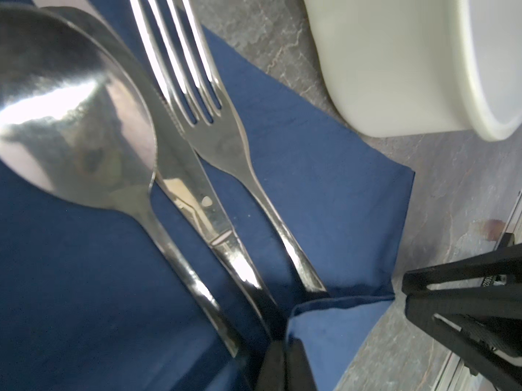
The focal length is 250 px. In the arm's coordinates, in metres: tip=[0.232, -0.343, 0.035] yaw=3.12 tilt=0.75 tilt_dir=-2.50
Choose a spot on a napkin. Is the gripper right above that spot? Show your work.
Napkin: at (72, 341)
Where the gripper would land: (253, 337)
Offset right in the image ~ -0.060 m
Offset up in the image ~ 0.018 m
Image right, in the arm's axes = (cos(yaw), sin(yaw)) = (cos(3.12), sin(3.12)) = (-1.000, 0.022)
Image up, in the arm's axes = (-sin(yaw), cos(yaw)) = (-0.022, -1.000)
Move = offset right * image right + offset up * image up = -0.060 * (-1.000, 0.022) + 0.018 * (-0.022, -1.000) = (0.060, -0.019) m
Target = tip + move = (0.232, -0.343) + (0.060, -0.019) = (0.292, -0.362) m
Distance to move = sqrt(0.060**2 + (-0.019)**2) = 0.063 m
Lined up (within 0.02 m)? 0.063 >= 0.02, so no
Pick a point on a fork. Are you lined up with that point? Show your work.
Fork: at (214, 131)
Where the gripper would land: (253, 337)
Offset right in the image ~ -0.018 m
Offset up in the image ~ 0.081 m
Image right, in the arm's axes = (cos(yaw), sin(yaw)) = (cos(3.12), sin(3.12)) = (-1.000, 0.022)
Image up, in the arm's axes = (-sin(yaw), cos(yaw)) = (-0.022, -1.000)
Move = offset right * image right + offset up * image up = -0.018 * (-1.000, 0.022) + 0.081 * (-0.022, -1.000) = (0.016, -0.081) m
Target = tip + move = (0.232, -0.343) + (0.016, -0.081) = (0.248, -0.424) m
Distance to move = sqrt(0.016**2 + (-0.081)**2) = 0.083 m
Lined up (within 0.02 m)? 0.083 >= 0.02, so no
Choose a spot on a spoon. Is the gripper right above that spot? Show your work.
Spoon: at (53, 104)
Where the gripper would land: (253, 337)
Offset right in the image ~ -0.063 m
Offset up in the image ~ 0.079 m
Image right, in the arm's axes = (cos(yaw), sin(yaw)) = (cos(3.12), sin(3.12)) = (-1.000, 0.022)
Image up, in the arm's axes = (-sin(yaw), cos(yaw)) = (-0.022, -1.000)
Move = offset right * image right + offset up * image up = -0.063 * (-1.000, 0.022) + 0.079 * (-0.022, -1.000) = (0.061, -0.080) m
Target = tip + move = (0.232, -0.343) + (0.061, -0.080) = (0.293, -0.423) m
Distance to move = sqrt(0.061**2 + (-0.080)**2) = 0.101 m
Lined up (within 0.02 m)? 0.101 >= 0.02, so no
